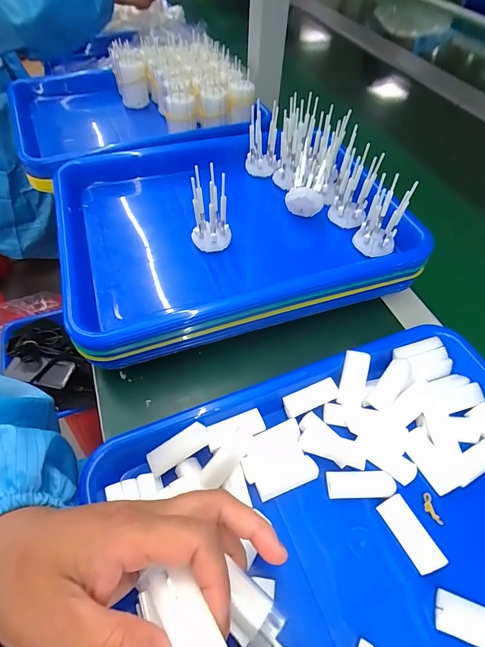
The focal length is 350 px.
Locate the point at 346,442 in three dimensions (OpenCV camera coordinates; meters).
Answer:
(0.082, 0.094, 0.272)

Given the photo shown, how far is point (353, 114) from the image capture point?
1.196 feet

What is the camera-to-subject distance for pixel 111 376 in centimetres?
30.9

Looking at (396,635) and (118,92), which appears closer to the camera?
(396,635)

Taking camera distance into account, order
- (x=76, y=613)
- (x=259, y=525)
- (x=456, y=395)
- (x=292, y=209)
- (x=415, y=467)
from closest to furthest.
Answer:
(x=76, y=613) < (x=259, y=525) < (x=415, y=467) < (x=456, y=395) < (x=292, y=209)

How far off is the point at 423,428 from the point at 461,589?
102 millimetres

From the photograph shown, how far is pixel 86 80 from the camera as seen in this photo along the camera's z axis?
22.35 inches

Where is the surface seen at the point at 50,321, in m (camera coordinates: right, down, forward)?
(-0.393, -0.004, 0.709)

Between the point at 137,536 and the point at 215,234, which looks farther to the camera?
the point at 215,234

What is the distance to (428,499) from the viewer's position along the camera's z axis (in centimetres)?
25.2

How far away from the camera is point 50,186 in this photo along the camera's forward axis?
1.357 ft

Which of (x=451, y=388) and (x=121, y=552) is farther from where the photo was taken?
(x=451, y=388)

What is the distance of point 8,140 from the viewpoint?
716 mm

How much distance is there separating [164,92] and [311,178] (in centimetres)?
22.4

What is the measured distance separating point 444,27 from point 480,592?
68.90 inches

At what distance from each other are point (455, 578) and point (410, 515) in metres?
0.04

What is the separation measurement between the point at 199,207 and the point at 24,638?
30.2cm

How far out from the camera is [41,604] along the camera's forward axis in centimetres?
14.4

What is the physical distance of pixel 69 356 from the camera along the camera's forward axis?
636mm

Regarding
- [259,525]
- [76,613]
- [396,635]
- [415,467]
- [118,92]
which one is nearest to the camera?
[76,613]

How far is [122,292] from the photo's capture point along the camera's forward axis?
1.036 feet

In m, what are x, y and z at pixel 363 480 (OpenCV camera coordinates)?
(0.090, 0.117, 0.259)

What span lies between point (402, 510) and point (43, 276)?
1.60 m
